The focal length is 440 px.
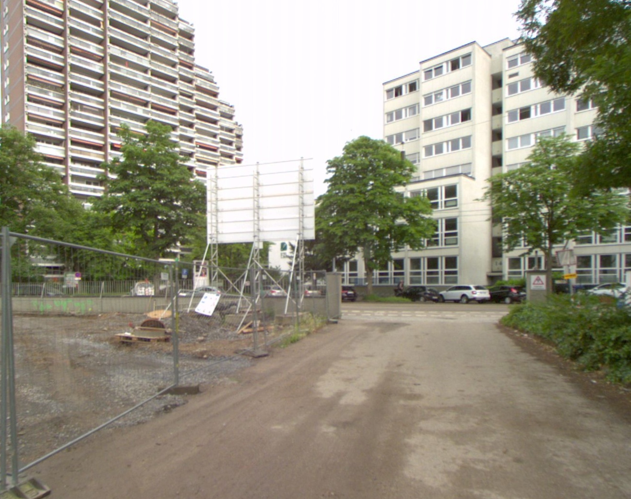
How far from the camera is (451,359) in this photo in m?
9.80

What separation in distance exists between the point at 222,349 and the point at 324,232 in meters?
30.2

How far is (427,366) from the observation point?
8987 millimetres

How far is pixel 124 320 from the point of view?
18.2m

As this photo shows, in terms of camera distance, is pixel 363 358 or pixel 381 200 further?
pixel 381 200

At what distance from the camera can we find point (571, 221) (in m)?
35.0

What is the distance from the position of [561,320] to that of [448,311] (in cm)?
1706

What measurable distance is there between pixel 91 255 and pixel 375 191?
29455mm

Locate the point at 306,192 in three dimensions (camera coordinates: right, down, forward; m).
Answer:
(-0.52, -2.36, 18.88)

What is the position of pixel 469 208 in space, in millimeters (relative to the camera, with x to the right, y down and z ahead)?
(14427, -3760, 45264)

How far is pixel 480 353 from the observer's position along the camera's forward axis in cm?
1044

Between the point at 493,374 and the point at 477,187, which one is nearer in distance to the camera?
the point at 493,374

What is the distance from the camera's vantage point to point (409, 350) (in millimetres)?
11104

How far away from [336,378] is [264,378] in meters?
1.33

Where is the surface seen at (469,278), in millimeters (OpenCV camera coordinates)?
(14505, 3002, 44677)

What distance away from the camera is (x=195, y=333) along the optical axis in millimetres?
11906

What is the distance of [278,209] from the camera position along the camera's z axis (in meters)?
19.1

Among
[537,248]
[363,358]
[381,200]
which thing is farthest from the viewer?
[537,248]

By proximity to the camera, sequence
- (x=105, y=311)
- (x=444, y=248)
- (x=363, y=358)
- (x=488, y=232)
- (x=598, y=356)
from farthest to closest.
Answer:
(x=488, y=232) → (x=444, y=248) → (x=105, y=311) → (x=363, y=358) → (x=598, y=356)

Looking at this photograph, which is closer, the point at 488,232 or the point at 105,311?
the point at 105,311

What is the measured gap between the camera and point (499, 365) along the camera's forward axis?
906 cm

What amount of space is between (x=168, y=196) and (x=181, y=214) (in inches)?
49.4

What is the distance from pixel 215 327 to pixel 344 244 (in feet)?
76.6
